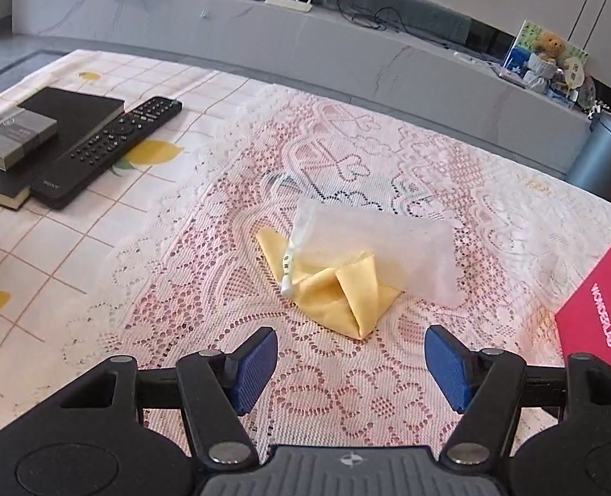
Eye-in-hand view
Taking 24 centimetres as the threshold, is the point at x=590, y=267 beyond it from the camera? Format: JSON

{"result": true}

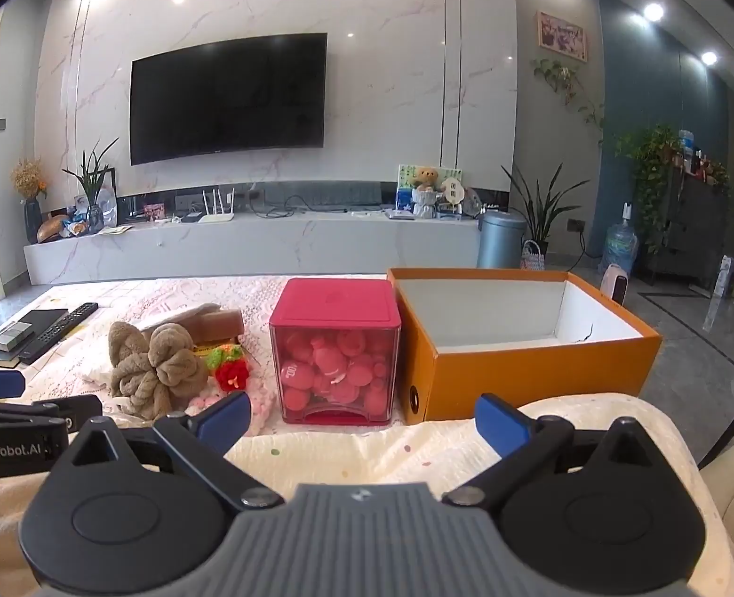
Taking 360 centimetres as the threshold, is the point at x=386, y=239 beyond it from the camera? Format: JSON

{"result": false}

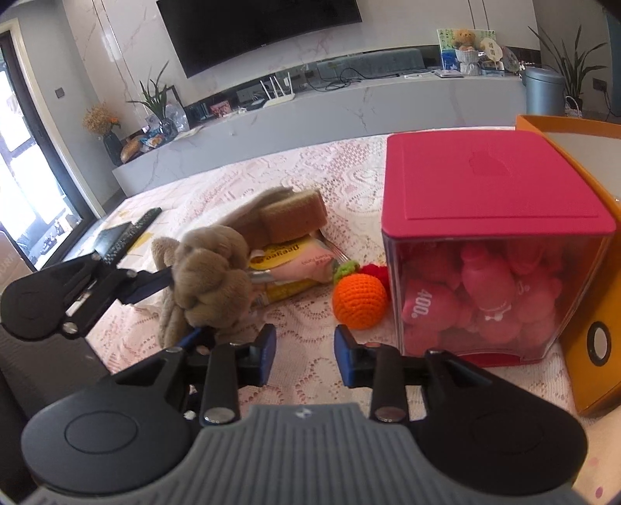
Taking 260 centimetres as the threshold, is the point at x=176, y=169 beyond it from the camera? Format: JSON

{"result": false}

